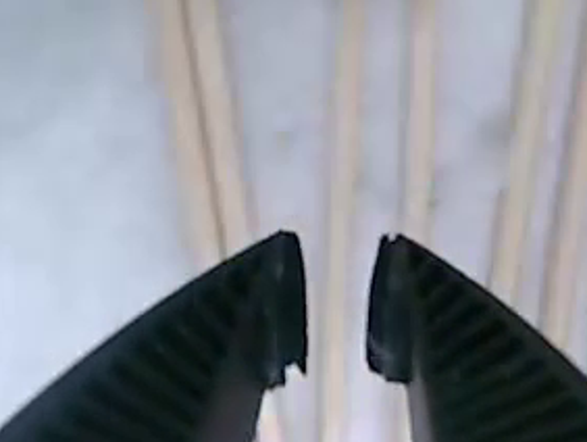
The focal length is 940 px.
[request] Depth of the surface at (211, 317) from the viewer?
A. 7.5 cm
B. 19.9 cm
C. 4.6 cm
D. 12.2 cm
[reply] D
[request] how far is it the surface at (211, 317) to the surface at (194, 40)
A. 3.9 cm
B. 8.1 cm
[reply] B
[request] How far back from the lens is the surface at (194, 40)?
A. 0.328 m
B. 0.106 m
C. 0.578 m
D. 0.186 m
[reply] D
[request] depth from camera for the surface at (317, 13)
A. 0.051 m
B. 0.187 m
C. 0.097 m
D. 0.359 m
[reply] B
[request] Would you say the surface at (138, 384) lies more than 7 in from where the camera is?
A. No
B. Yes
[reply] A
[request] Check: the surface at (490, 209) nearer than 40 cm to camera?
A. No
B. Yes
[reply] B
